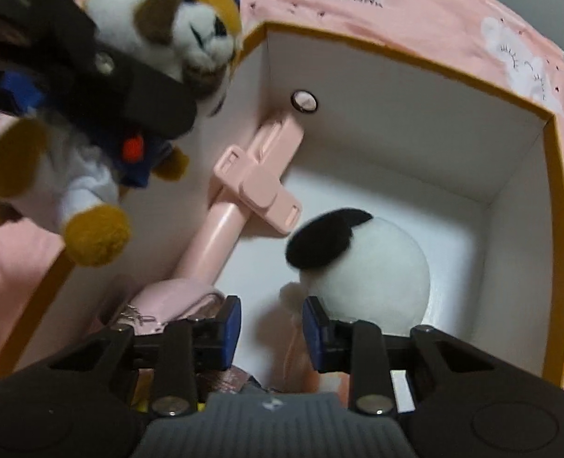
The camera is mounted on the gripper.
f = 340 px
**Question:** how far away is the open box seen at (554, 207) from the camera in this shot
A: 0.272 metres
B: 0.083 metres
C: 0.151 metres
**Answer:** C

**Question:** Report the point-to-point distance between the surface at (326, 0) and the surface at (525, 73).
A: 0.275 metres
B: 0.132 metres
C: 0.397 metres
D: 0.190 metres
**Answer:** C

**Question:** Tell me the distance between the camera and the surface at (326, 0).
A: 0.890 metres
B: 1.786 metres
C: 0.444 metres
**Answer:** C

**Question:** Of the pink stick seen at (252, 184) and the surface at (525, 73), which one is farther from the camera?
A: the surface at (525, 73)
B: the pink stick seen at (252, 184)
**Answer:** A

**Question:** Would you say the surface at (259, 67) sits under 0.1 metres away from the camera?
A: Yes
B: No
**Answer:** B

